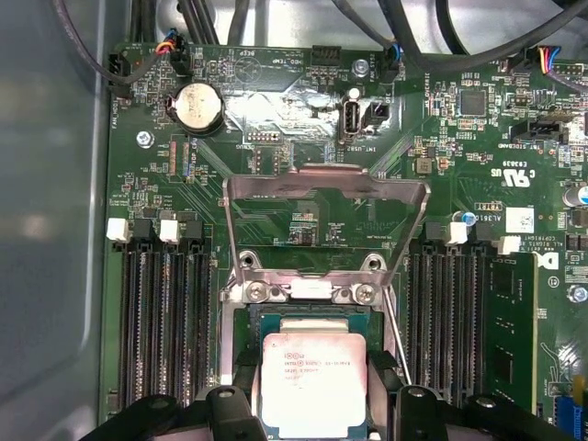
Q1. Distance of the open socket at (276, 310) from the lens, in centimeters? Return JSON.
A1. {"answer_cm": 15.3}

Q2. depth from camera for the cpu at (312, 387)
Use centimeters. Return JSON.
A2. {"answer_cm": 14.5}

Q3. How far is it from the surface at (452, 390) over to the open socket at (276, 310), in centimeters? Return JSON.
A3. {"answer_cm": 8.6}

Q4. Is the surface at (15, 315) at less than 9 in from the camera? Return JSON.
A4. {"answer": true}

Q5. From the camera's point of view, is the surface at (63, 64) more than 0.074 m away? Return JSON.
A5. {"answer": true}

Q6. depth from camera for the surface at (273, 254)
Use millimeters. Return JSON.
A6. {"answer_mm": 161}

